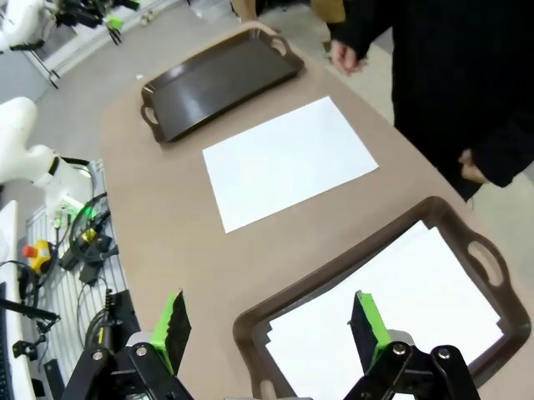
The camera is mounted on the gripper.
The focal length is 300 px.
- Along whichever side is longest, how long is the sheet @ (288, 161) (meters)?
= 0.296
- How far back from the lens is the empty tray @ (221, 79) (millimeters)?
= 724
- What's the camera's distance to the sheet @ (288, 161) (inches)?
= 22.1
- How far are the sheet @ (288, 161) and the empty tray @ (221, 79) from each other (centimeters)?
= 33.3
